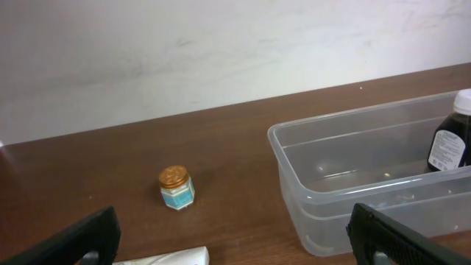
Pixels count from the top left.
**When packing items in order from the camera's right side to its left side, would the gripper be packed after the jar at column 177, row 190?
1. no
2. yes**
1.

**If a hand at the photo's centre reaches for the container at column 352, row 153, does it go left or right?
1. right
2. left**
1.

